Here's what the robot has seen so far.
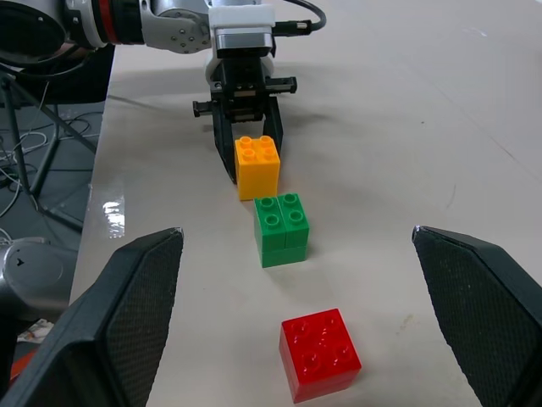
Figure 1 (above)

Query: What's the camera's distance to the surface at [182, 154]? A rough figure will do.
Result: 312 millimeters
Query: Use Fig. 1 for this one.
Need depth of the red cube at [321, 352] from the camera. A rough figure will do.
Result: 163 millimeters
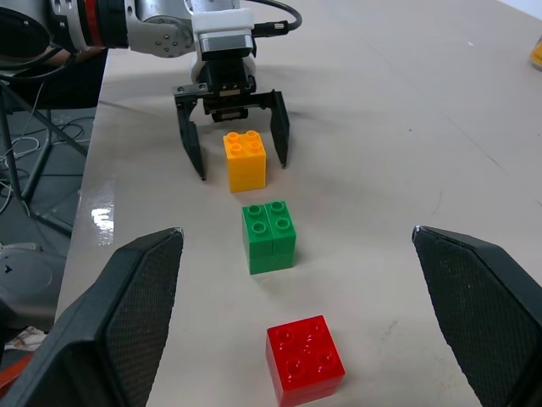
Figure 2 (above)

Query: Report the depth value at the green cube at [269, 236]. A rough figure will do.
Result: 211 millimeters
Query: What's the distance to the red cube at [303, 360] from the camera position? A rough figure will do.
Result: 160 millimeters
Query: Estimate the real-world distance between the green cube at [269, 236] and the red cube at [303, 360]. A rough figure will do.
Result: 76 millimeters
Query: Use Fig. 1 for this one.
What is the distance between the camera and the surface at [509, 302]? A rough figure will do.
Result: 63 millimeters
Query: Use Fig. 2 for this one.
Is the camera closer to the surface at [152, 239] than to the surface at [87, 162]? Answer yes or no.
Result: yes
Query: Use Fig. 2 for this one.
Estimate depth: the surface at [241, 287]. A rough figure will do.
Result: 224 millimeters
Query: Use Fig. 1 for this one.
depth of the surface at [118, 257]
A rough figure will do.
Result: 73 millimeters
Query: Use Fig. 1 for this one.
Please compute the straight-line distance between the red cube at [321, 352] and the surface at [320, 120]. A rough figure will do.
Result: 248 millimeters
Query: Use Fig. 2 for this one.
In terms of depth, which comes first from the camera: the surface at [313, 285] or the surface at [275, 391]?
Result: the surface at [275, 391]
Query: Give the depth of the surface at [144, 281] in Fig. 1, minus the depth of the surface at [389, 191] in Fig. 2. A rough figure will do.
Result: -216 millimeters
